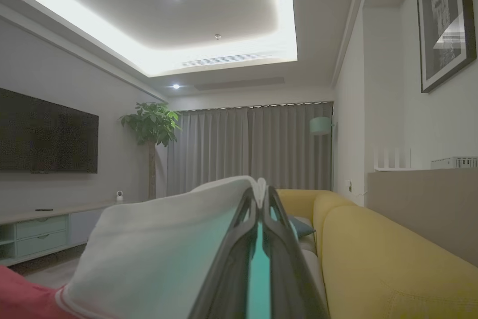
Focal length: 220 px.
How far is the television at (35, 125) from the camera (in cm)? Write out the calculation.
True size ~ 73.3 cm
Endpoints: (35, 97), (35, 173)
Size in pixels = 173 - 97 = 76 px
Distance from the camera = focal length * true size / size in pixels = 220 * 73.3 / 76 = 212.2 cm
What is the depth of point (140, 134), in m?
3.280
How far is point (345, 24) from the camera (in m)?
2.203
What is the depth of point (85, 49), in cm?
257.5
